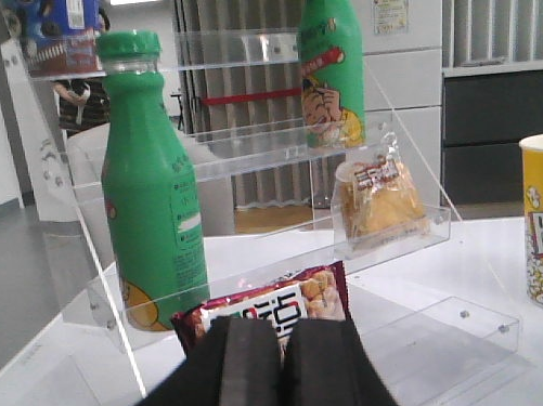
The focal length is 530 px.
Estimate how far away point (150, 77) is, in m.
0.357
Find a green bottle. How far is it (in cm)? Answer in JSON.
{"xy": [147, 178], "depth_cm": 36.3}
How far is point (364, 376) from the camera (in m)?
0.093
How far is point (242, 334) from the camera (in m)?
0.107
